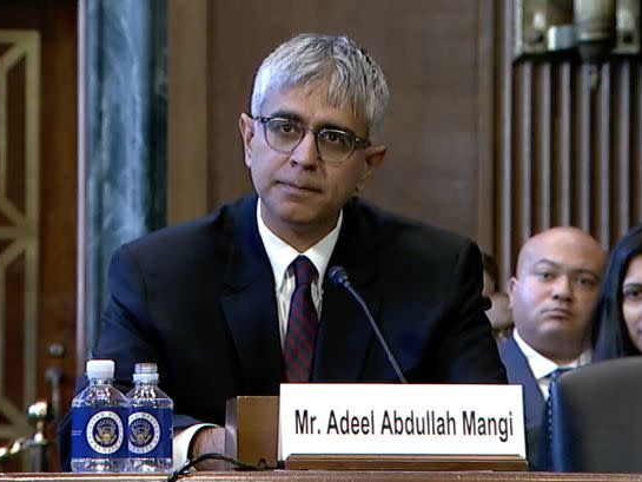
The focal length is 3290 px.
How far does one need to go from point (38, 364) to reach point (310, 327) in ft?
16.8

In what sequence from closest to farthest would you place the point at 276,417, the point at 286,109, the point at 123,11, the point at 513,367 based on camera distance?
the point at 276,417
the point at 286,109
the point at 513,367
the point at 123,11

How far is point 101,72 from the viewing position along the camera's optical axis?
1017 centimetres

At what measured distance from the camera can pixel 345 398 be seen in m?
4.40

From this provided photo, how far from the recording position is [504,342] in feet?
28.4

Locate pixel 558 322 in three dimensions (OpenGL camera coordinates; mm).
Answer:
(625, -214, -8651)

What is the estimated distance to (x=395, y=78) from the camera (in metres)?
10.6

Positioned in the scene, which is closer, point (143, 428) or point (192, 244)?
point (143, 428)

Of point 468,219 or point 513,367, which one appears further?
point 468,219

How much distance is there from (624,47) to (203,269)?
4620 millimetres

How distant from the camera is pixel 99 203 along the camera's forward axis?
10.2m

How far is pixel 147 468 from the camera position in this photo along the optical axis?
480cm

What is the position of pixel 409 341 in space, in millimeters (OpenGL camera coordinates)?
(161, -183, -6006)

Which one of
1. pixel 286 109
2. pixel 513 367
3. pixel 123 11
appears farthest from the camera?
pixel 123 11

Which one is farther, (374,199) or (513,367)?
(374,199)

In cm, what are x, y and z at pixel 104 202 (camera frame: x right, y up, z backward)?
(-67, 12, -1016)

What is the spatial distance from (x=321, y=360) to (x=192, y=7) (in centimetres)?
454

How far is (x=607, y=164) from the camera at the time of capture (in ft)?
35.0

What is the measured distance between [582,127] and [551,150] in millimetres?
125

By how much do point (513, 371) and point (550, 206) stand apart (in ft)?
7.66

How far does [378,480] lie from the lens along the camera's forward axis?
4151mm

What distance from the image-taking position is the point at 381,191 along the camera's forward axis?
10526 mm

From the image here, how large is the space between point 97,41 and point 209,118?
434 mm
